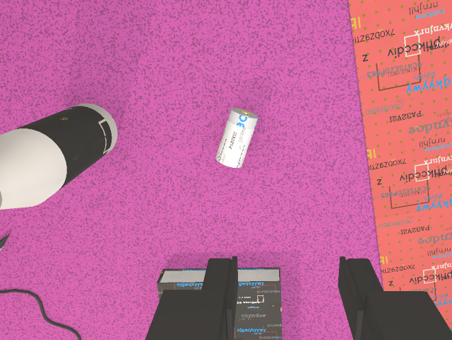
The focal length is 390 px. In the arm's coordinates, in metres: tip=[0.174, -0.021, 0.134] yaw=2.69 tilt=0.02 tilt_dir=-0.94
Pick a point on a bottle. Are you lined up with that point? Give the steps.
Bottle: at (31, 163)
Where the gripper would land: (277, 132)
Offset right in the picture ≈ -0.162 m
Offset up in the picture ≈ 0.013 m (as if seen from straight overhead; perspective puts the point's pixel below the landing spot)
Picture right, in the arm's axes = (cos(yaw), sin(yaw)) = (cos(2.69), sin(2.69)) = (-0.900, 0.436)
Picture up, in the arm's axes = (-sin(yaw), cos(yaw)) = (-0.436, -0.900)
Move = offset right · picture right + offset up · picture up = -0.162 · (-0.900, 0.436) + 0.013 · (-0.436, -0.900) = (0.140, -0.082) m
New position = tip + move = (0.174, -0.021) + (0.140, -0.082) = (0.314, -0.103) m
Length of the move = √(0.140² + (-0.082)²) = 0.162 m
Lined up (within 0.02 m)? 0.162 ≥ 0.02, so no
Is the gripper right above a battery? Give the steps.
Battery: at (236, 138)
Where the gripper would land: (277, 132)
Offset right in the picture ≈ -0.036 m
Offset up in the picture ≈ 0.003 m
Picture right, in the arm's axes = (cos(yaw), sin(yaw)) = (cos(2.69), sin(2.69)) = (-0.900, 0.436)
Picture up, in the arm's axes = (-sin(yaw), cos(yaw)) = (-0.436, -0.900)
Move = offset right · picture right + offset up · picture up = -0.036 · (-0.900, 0.436) + 0.003 · (-0.436, -0.900) = (0.031, -0.018) m
New position = tip + move = (0.174, -0.021) + (0.031, -0.018) = (0.205, -0.039) m
Length of the move = √(0.031² + (-0.018)²) = 0.036 m
Lined up (within 0.02 m)? 0.036 ≥ 0.02, so no
